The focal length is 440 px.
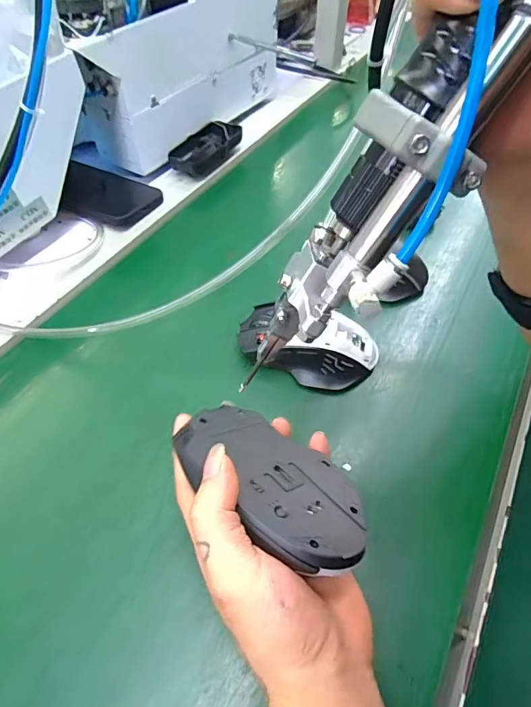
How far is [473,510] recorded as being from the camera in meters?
0.309

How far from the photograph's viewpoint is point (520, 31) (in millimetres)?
124

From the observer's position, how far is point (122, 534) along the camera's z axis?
0.298 m

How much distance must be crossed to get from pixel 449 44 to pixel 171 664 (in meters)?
0.318

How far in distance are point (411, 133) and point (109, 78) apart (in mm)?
433

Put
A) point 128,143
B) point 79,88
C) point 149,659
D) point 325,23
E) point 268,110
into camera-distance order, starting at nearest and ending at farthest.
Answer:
point 149,659 → point 79,88 → point 128,143 → point 268,110 → point 325,23

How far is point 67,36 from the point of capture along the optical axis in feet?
1.320

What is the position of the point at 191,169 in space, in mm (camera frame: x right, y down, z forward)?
(-90, -224, 531)

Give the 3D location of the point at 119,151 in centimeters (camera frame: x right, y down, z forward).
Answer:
(-17.7, -24.4, 52.8)

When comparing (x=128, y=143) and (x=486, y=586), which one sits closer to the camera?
(x=486, y=586)

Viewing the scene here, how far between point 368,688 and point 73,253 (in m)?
0.441

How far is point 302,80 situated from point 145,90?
13.07 inches

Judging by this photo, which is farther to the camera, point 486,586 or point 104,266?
point 104,266

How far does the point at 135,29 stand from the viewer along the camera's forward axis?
1.423 feet

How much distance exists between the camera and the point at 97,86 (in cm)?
46.3

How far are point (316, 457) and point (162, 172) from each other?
1.438ft

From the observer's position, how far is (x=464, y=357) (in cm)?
36.6

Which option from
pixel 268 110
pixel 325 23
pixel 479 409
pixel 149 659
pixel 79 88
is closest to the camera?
pixel 149 659

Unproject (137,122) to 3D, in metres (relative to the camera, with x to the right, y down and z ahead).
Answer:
(-0.144, -0.261, 0.492)

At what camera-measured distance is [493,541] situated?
28.2 centimetres

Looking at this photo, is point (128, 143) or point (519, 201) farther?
point (128, 143)

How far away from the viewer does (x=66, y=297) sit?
0.428m
